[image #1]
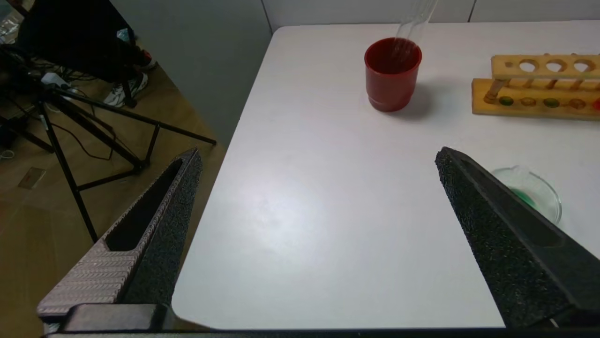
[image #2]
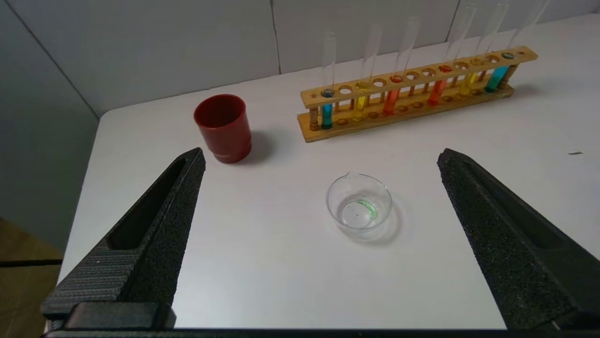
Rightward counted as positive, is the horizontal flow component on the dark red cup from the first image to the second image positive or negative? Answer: Negative.
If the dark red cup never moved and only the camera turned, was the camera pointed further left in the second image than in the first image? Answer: No.
